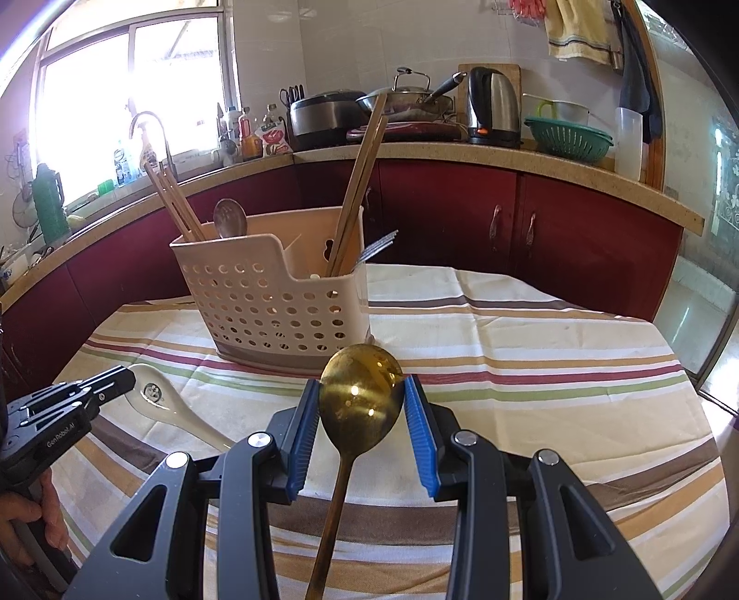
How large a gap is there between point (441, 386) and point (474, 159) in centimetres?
47.3

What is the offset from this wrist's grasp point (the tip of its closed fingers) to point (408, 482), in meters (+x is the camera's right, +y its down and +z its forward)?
(0.033, 0.084, 0.048)

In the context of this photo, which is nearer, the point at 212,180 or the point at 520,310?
the point at 520,310

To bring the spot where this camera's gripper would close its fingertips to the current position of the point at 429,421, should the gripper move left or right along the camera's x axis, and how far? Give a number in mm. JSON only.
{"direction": "right", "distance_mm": 22}

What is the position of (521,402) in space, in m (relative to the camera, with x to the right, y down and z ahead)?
(0.146, 0.078, 0.218)

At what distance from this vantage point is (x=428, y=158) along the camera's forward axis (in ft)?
1.792

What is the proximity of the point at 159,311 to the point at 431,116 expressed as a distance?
3.024 feet

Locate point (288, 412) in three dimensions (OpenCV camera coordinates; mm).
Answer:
(-26, 35, 95)

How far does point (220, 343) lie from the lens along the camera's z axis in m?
0.296

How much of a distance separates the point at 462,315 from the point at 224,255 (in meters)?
0.267

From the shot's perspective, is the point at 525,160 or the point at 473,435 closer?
the point at 473,435

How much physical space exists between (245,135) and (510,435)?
54.41 inches

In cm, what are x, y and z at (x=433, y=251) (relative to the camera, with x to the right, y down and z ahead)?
(18.1, -16.2, 67.8)

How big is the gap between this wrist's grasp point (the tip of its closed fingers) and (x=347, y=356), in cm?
1.9

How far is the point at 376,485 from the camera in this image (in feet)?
0.585

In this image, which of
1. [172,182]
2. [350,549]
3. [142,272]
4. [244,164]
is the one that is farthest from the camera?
[244,164]

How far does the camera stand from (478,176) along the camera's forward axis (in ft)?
1.635

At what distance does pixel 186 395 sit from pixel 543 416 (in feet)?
1.173

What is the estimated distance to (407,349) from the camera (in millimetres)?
294

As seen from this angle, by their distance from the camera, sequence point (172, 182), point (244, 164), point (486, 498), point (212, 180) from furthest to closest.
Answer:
point (244, 164)
point (212, 180)
point (172, 182)
point (486, 498)

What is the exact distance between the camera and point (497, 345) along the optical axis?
0.924ft

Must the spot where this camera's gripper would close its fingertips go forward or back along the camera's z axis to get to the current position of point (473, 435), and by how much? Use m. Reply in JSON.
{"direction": "back", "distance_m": 0.053}

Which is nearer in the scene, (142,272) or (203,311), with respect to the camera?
(203,311)

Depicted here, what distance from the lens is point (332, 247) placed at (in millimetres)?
259

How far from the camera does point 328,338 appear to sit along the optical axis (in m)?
0.251

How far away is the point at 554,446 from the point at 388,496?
5.57 inches

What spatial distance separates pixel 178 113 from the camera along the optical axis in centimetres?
90.6
